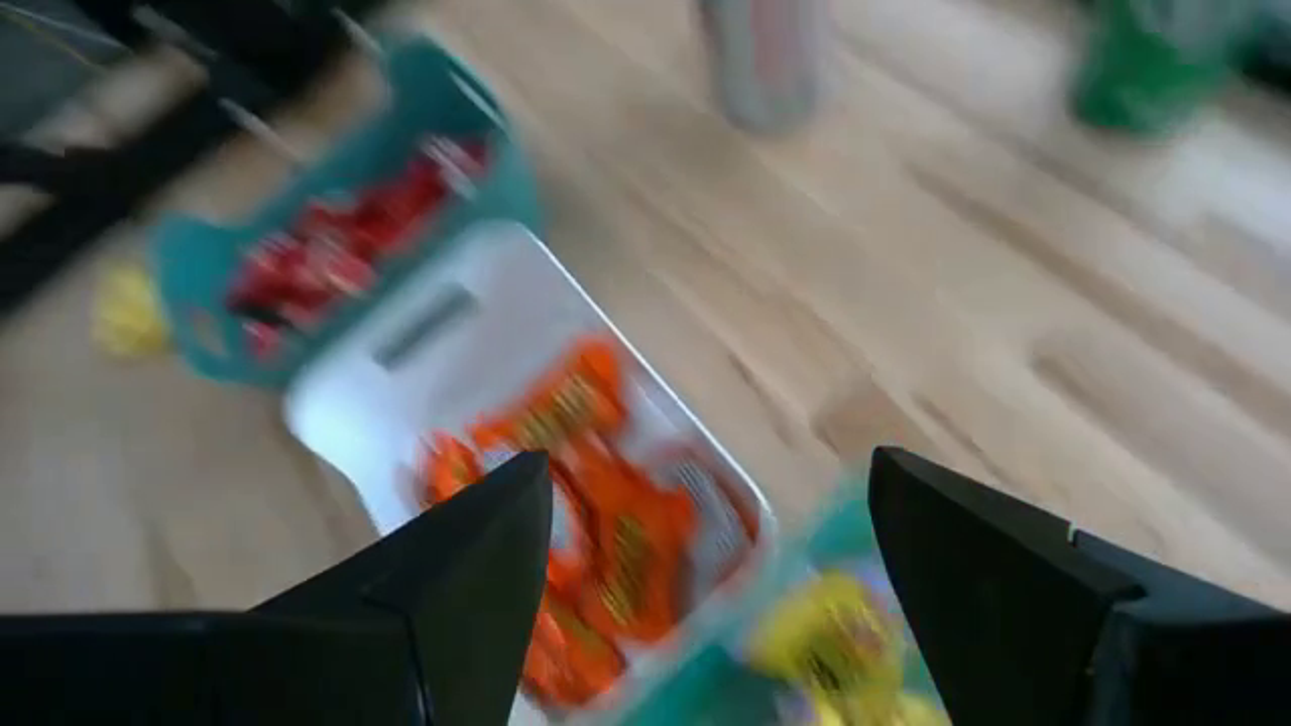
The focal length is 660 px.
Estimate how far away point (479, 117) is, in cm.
39.2
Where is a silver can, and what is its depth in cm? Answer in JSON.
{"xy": [763, 33], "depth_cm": 31.7}
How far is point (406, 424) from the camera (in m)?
0.343
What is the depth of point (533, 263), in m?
0.310
